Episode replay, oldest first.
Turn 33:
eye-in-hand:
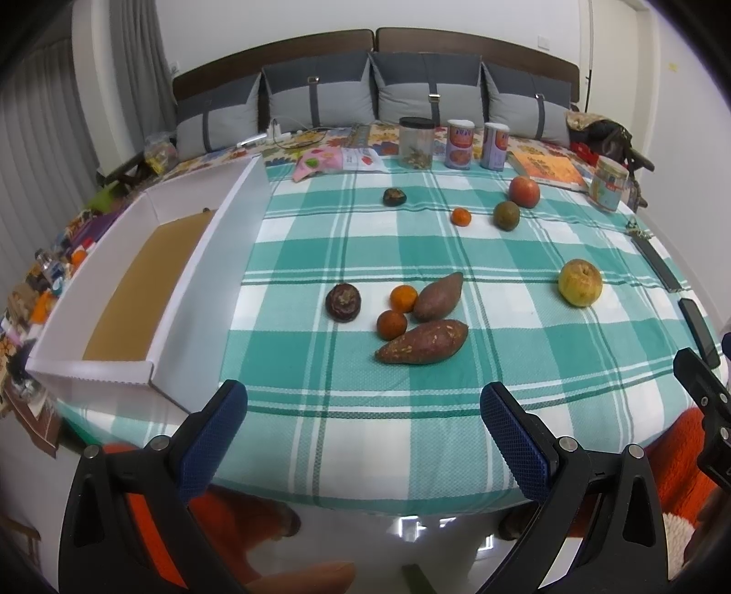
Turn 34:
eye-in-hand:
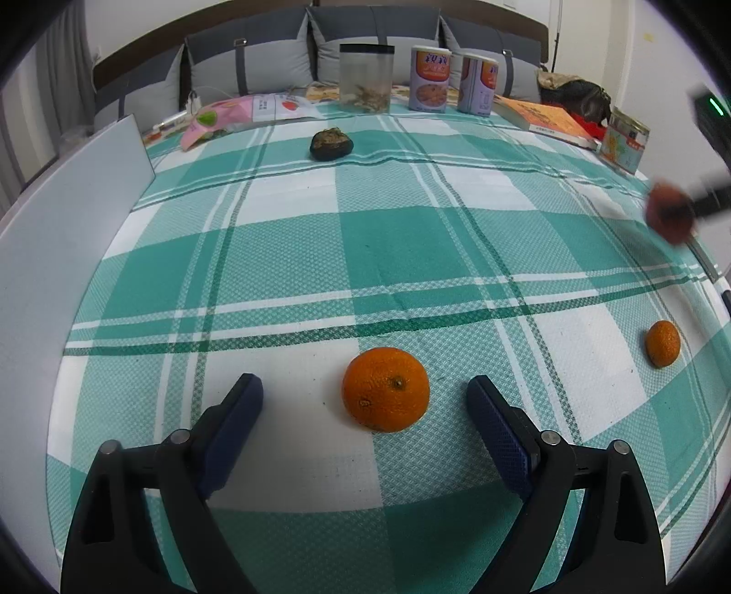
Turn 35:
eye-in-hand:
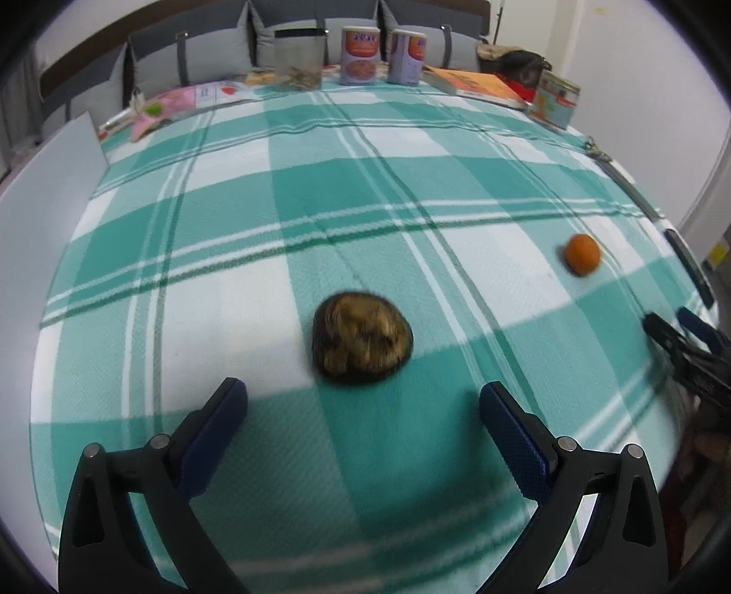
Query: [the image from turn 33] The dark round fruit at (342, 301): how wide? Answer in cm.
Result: 4
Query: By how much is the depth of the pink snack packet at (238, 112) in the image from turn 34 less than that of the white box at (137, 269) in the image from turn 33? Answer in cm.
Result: 11
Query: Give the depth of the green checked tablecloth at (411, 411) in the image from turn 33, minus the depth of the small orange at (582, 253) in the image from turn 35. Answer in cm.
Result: 9
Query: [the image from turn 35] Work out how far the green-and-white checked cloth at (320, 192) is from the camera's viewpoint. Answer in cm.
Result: 19
